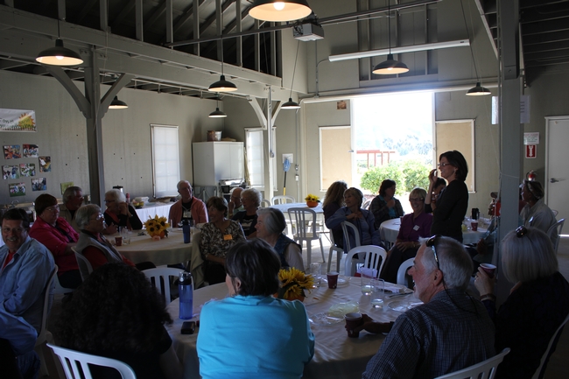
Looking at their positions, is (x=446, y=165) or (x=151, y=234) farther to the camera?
(x=151, y=234)

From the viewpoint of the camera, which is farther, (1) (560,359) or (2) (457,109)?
(2) (457,109)

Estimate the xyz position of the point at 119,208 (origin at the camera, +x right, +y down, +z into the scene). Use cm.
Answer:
(-210, 25, 580)

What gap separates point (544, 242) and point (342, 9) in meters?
9.92

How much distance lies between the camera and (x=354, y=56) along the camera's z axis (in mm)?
10555

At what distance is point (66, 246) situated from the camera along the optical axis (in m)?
4.41

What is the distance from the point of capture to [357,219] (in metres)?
5.23

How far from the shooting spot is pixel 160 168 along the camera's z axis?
424 inches

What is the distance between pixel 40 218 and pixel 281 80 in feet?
24.5

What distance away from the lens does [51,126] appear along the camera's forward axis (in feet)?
27.2

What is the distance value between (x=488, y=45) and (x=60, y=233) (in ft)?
29.2

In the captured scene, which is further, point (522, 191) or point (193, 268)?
point (522, 191)

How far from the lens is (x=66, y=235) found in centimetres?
476

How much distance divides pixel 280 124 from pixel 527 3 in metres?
7.38

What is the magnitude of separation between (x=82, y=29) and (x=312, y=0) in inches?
270

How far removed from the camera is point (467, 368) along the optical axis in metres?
1.65

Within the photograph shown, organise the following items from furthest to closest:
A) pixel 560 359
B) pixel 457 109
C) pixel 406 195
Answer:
pixel 406 195
pixel 457 109
pixel 560 359

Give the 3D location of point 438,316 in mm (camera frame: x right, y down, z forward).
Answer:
(563, 465, 1670)

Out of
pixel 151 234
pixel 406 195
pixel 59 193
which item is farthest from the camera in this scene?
pixel 406 195

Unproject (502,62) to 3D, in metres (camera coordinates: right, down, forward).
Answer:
(1.77, -1.03, 3.70)

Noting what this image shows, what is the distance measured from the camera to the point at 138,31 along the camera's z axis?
704 cm

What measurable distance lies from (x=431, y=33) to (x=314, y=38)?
172 inches

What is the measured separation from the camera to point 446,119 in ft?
33.4
